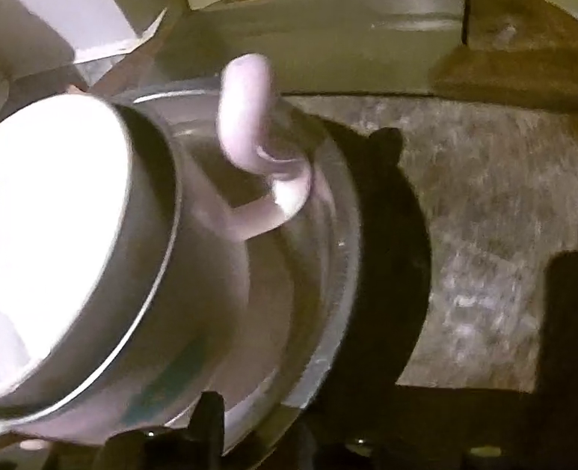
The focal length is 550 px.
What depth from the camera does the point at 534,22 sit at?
0.27m

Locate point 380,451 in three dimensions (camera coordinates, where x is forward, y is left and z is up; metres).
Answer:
(0.090, -0.016, -0.037)

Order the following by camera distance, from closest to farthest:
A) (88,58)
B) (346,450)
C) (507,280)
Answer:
1. (346,450)
2. (507,280)
3. (88,58)

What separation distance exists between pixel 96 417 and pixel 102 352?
1.9 centimetres

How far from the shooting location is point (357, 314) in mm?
214

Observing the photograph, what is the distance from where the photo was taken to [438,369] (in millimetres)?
192

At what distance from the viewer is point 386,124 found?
0.26 m

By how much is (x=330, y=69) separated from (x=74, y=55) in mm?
227

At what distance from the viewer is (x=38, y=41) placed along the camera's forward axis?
392 mm

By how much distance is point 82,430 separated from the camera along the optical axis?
0.14m

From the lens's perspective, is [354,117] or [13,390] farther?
[354,117]

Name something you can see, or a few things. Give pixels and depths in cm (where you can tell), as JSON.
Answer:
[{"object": "pink handle", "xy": [248, 124]}, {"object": "steel plate", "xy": [334, 251]}, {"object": "white bowl", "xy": [28, 259]}, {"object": "cleaver", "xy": [349, 27], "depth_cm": 30.3}]

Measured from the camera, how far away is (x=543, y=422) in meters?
0.17

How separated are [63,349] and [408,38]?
0.24m

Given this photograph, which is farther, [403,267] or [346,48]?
[346,48]

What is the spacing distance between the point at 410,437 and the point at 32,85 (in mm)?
394

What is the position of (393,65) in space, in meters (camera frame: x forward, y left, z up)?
(0.274, -0.054, 0.087)

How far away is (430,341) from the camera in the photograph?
199 millimetres
